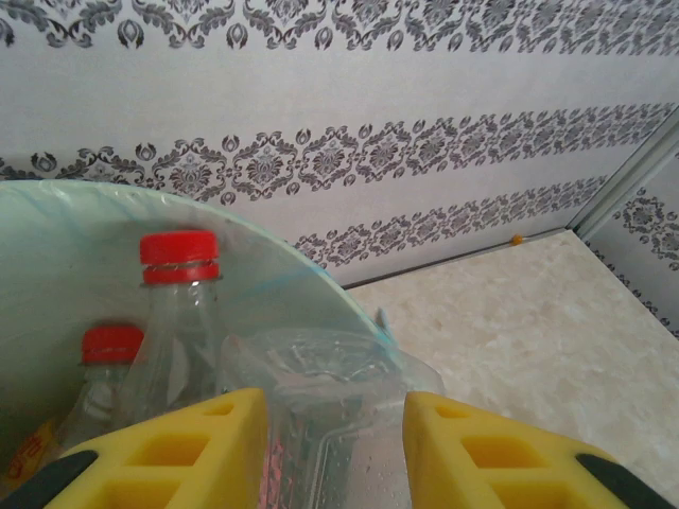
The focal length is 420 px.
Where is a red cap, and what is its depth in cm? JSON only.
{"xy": [107, 344], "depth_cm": 21.5}
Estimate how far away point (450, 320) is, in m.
0.55
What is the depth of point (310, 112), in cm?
32.1
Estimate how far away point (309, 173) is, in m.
0.37
